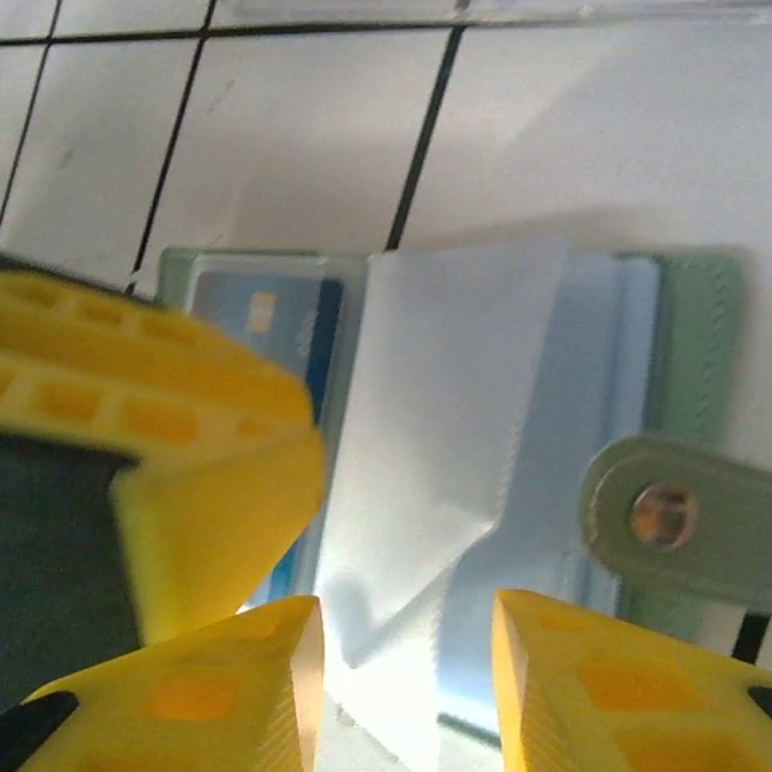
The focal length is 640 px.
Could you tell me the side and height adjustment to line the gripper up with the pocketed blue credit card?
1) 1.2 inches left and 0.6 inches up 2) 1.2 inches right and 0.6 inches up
1) 1.2 inches left and 0.6 inches up
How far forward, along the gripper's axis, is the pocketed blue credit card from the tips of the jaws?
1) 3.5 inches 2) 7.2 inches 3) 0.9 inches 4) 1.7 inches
1) 3.5 inches
